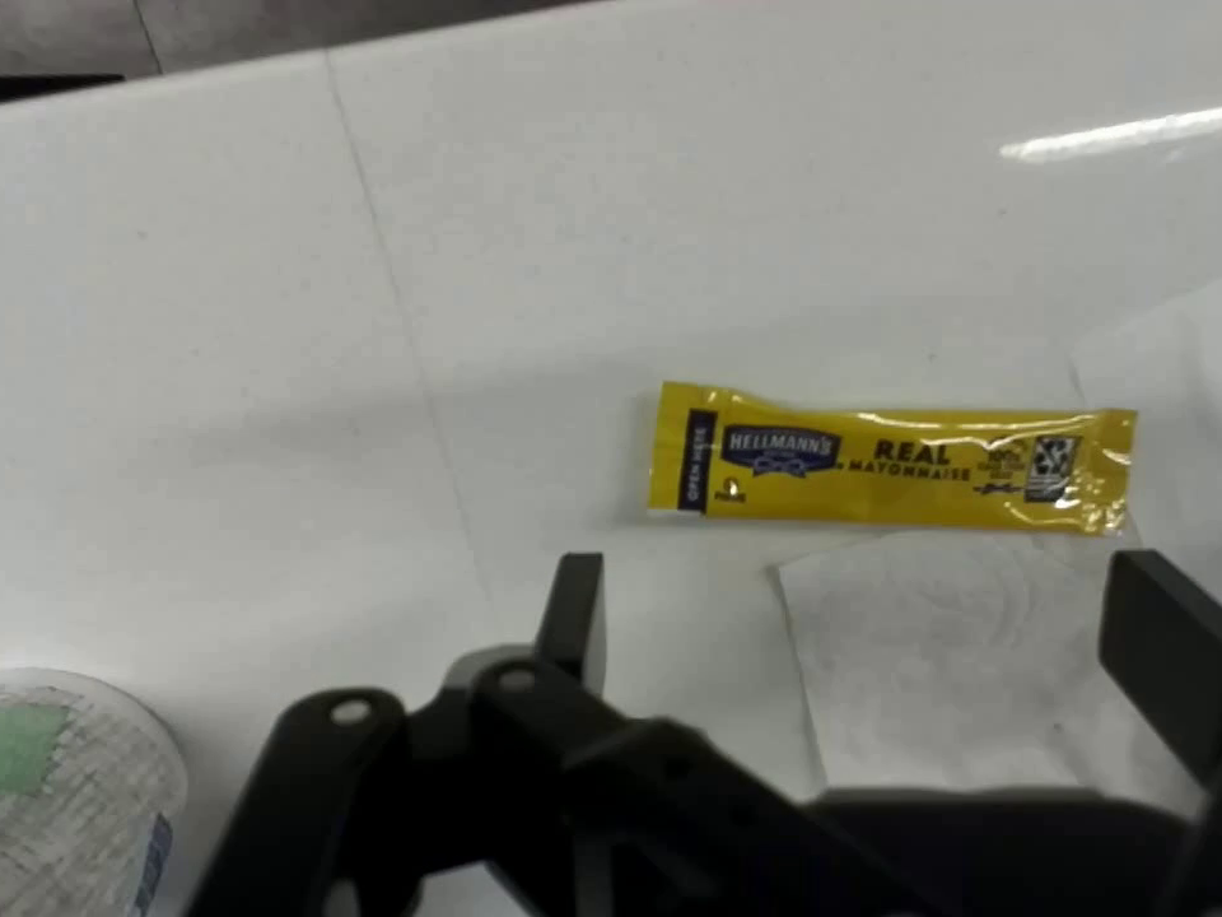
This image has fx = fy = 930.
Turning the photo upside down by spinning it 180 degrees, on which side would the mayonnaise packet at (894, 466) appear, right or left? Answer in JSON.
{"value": "left"}
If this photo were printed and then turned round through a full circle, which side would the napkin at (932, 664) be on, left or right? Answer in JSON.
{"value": "right"}
